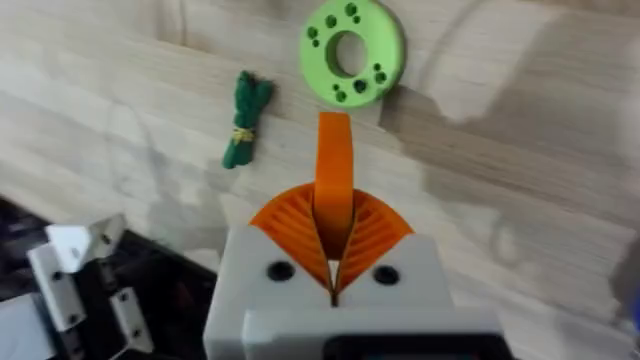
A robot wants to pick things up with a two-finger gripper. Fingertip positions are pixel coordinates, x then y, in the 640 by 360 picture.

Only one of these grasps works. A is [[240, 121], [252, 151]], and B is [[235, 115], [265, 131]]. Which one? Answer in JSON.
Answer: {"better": "B", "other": "too_narrow"}

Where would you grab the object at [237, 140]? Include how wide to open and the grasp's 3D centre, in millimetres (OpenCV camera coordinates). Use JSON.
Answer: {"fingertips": [[232, 121], [273, 120]], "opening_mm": 52, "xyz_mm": [-75, -55, 377]}

